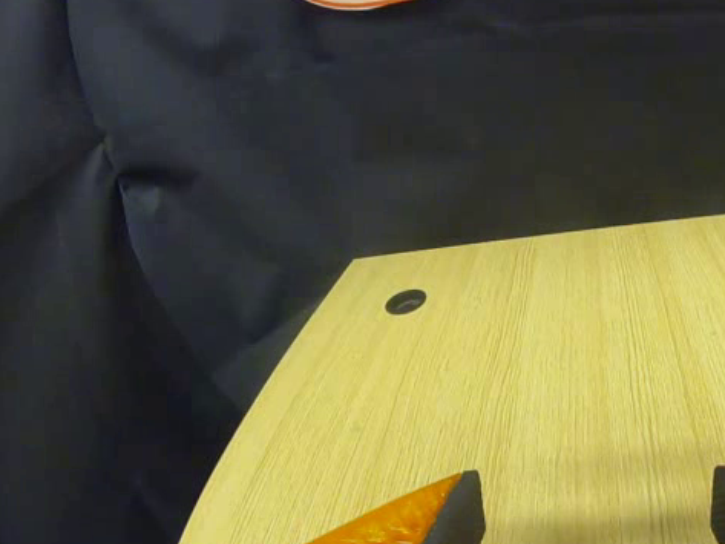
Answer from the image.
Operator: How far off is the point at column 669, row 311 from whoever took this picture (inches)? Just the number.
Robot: 16
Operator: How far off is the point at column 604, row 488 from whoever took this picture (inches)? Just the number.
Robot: 11
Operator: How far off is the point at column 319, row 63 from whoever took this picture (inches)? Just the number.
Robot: 20
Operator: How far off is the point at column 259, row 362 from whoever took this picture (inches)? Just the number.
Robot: 28
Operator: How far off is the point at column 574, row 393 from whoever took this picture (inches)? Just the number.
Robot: 15
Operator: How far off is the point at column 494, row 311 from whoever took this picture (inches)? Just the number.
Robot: 20
